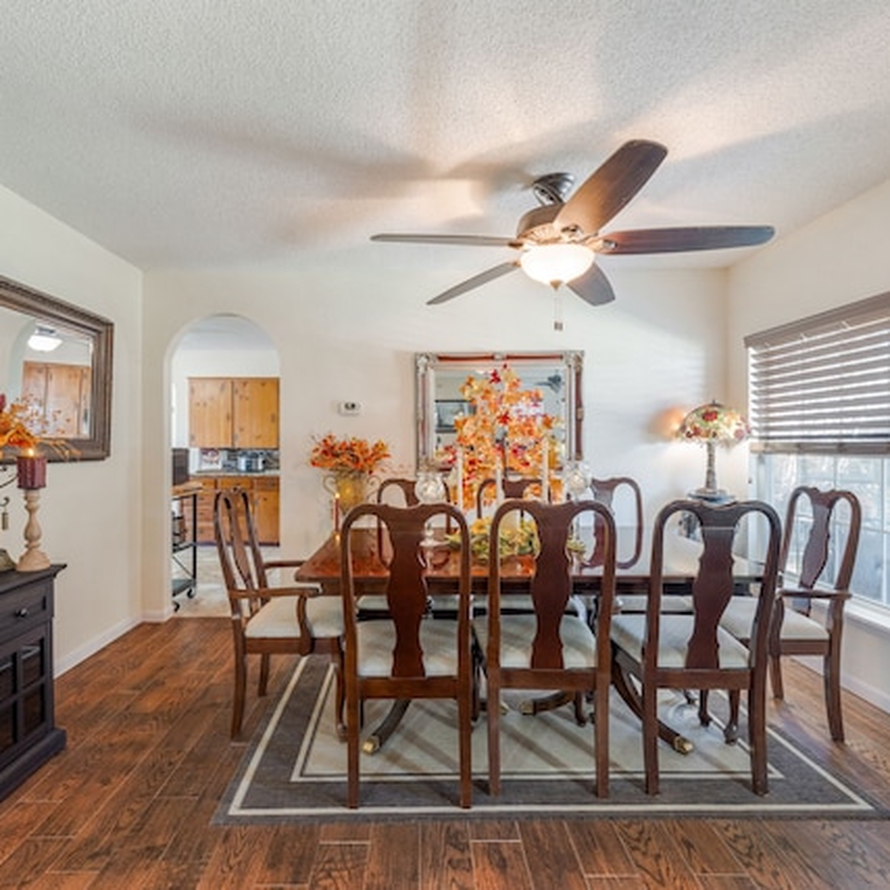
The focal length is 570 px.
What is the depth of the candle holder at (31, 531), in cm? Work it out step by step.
Opposite edges: (33, 489), (33, 571)
True size ≈ 33.1 cm
Size in the image = 571 - 489 = 82 px
Depth = focal length · true size / size in the image = 570 · 33.1 / 82 = 230.1 cm
